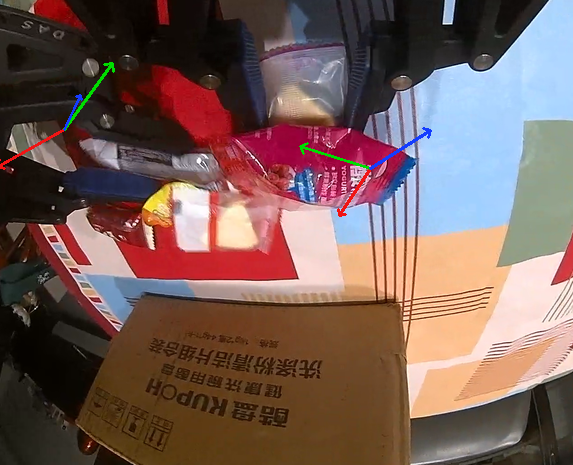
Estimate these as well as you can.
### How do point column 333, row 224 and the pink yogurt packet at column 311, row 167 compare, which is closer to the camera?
pink yogurt packet at column 311, row 167

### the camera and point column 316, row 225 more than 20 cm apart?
No.

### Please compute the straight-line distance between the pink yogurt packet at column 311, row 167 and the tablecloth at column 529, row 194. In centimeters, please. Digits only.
13.7

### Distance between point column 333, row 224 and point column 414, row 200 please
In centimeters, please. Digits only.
4.7

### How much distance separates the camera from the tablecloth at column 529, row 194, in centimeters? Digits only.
11.8

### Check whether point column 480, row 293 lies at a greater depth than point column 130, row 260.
No.

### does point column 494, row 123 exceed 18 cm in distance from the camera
No.

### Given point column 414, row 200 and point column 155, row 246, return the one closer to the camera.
point column 414, row 200

